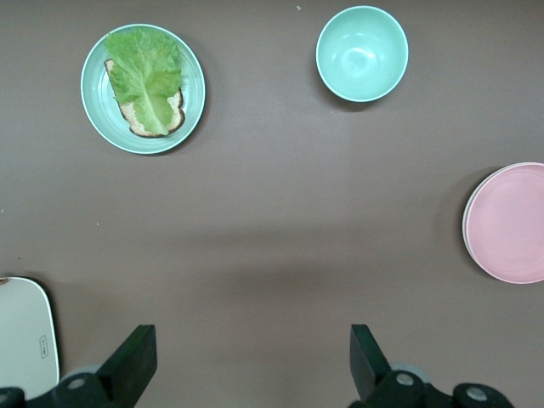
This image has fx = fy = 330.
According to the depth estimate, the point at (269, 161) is 552 mm from the camera.
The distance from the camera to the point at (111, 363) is 116 mm.
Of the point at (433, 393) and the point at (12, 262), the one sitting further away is the point at (12, 262).
